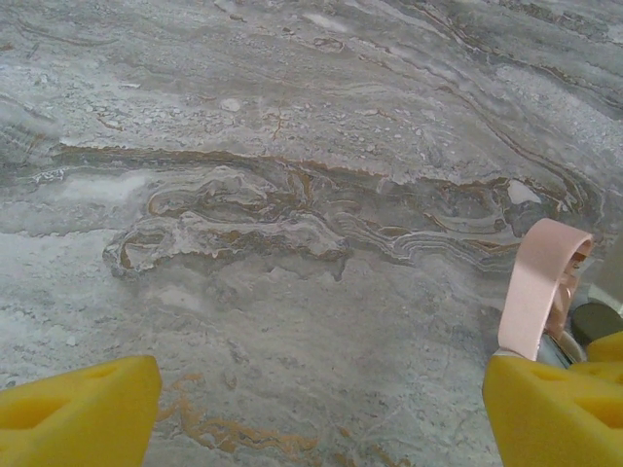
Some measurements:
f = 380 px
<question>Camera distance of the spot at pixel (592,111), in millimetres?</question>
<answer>About 293 millimetres</answer>
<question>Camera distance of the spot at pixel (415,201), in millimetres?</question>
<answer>About 208 millimetres</answer>
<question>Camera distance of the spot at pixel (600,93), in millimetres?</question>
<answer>About 309 millimetres</answer>
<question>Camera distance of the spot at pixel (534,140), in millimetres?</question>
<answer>About 259 millimetres</answer>
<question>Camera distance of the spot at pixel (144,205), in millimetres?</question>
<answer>About 172 millimetres</answer>
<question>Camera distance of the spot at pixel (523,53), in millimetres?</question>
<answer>About 314 millimetres</answer>
